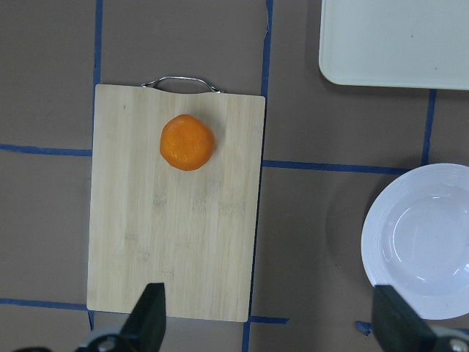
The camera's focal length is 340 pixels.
the orange, width
(Unit: inches) Just the number.
2.8
Could you work out the distance between the orange at pixel (187, 139) and the white round plate at pixel (415, 227) in inches? Just the number.
14.0
Depth of the orange from the viewer in inches? Just the number.
16.8
Compute the depth of the white round plate in camera coordinates. (Unit: inches) Just the number.
19.7
